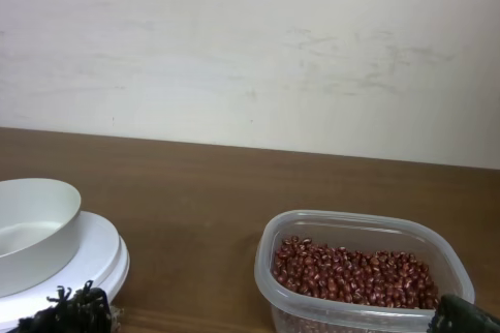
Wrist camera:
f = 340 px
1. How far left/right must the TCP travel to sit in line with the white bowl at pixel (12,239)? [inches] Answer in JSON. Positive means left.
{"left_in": 9.5}
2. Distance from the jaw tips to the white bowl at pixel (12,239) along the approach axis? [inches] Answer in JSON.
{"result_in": 7.2}
